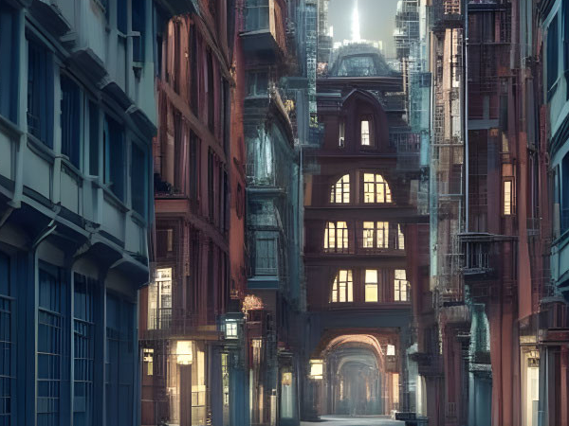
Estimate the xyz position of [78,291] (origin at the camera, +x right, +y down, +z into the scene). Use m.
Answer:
(-4.48, 1.70, 34.91)

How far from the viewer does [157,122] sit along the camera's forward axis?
4498 centimetres

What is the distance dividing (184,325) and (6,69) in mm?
22000

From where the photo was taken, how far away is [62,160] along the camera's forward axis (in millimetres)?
30699

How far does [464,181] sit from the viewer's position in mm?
58052

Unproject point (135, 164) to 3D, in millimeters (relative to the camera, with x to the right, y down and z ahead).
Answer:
(-3691, -1206, 39801)

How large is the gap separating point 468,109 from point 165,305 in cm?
1507

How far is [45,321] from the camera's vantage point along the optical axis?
31557mm

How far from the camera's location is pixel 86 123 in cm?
3368

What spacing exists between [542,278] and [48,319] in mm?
19988

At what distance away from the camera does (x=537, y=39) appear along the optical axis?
4990cm

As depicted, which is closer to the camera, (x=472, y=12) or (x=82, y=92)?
(x=82, y=92)

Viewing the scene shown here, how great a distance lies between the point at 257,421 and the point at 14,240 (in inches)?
1430

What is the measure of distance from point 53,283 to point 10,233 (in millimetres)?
4208

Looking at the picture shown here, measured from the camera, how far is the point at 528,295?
2029 inches

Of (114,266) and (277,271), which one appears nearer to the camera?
(114,266)

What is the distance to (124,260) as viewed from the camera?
37.5 meters

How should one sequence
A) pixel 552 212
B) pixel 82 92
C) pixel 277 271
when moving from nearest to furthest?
pixel 82 92 → pixel 552 212 → pixel 277 271

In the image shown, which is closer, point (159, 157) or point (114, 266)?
point (114, 266)

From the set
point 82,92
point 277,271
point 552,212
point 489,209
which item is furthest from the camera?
point 277,271

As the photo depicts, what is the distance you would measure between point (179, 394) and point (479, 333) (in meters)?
14.9

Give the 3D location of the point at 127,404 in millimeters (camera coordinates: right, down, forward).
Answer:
(-3893, 4764, 39871)

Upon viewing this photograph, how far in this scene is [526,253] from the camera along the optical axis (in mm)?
51748
